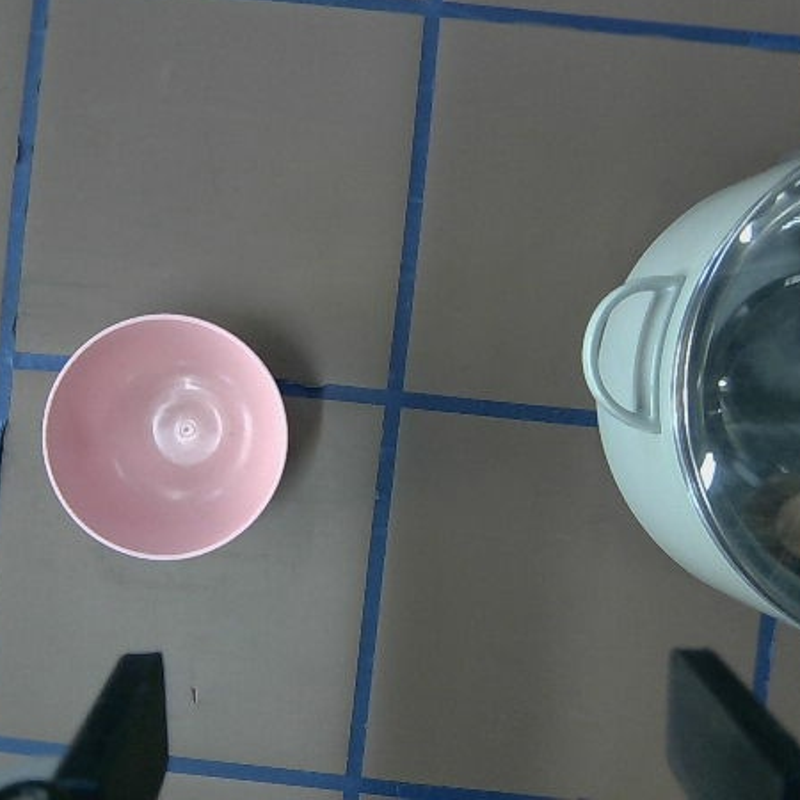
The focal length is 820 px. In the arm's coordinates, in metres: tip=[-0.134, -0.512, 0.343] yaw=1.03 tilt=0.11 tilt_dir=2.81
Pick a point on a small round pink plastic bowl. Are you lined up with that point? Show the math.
Small round pink plastic bowl: at (162, 418)
Going straight down, the gripper lands at: (382, 472)
Offset right in the image ≈ -0.134 m
Offset up in the image ≈ 0.034 m
Image right, in the arm's axes = (cos(yaw), sin(yaw)) = (cos(1.03), sin(1.03)) = (0.515, 0.857)
Image up, in the arm's axes = (-sin(yaw), cos(yaw)) = (-0.857, 0.515)
Move = offset right * image right + offset up * image up = -0.134 * (0.515, 0.857) + 0.034 * (-0.857, 0.515) = (-0.098, -0.097) m
Target = tip + move = (-0.134, -0.512) + (-0.098, -0.097) = (-0.232, -0.609) m
Distance to move = sqrt((-0.098)^2 + (-0.097)^2) = 0.138 m
Lined up (within 0.02 m)? 0.138 >= 0.02, so no
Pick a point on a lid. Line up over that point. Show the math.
Lid: at (795, 342)
Going straight down, the gripper lands at: (382, 472)
Offset right in the image ≈ 0.228 m
Offset up in the image ≈ 0.075 m
Image right, in the arm's axes = (cos(yaw), sin(yaw)) = (cos(1.03), sin(1.03)) = (0.515, 0.857)
Image up, in the arm's axes = (-sin(yaw), cos(yaw)) = (-0.857, 0.515)
Move = offset right * image right + offset up * image up = 0.228 * (0.515, 0.857) + 0.075 * (-0.857, 0.515) = (0.053, 0.234) m
Target = tip + move = (-0.134, -0.512) + (0.053, 0.234) = (-0.081, -0.278) m
Distance to move = sqrt(0.053^2 + 0.234^2) = 0.240 m
Lined up already (within 0.02 m)? 0.240 >= 0.02, so no
